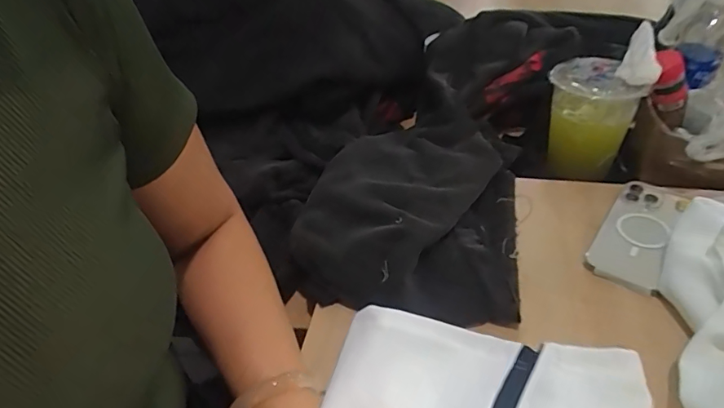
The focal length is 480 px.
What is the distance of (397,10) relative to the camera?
75.2cm

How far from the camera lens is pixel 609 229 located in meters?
0.528

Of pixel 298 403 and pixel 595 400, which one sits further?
pixel 595 400

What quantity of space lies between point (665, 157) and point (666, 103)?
78mm

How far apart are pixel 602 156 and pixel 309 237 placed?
16.40 inches

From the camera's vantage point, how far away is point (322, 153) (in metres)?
0.646

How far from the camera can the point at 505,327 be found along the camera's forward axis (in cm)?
44.2

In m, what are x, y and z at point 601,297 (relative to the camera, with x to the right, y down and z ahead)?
(0.236, 0.092, 0.475)

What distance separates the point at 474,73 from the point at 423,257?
33.3 centimetres

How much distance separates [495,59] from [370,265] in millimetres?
424

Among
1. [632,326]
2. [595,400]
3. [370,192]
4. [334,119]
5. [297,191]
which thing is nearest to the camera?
[595,400]

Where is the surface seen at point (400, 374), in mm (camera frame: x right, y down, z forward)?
(32, 142, 400)

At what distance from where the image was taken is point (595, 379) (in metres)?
0.390

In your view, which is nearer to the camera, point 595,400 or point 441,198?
point 595,400

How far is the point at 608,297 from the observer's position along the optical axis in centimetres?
47.3

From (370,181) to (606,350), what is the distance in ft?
0.926

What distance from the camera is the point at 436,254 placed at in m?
0.475

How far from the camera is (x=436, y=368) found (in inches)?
16.15

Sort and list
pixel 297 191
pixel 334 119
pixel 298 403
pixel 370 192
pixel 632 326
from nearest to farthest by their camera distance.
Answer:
pixel 298 403, pixel 632 326, pixel 370 192, pixel 297 191, pixel 334 119

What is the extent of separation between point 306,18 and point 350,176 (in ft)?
0.779

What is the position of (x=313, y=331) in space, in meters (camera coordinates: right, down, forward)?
(-0.049, 0.128, 0.481)

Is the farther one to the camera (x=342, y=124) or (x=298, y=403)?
(x=342, y=124)

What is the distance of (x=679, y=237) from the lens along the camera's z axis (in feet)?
1.557
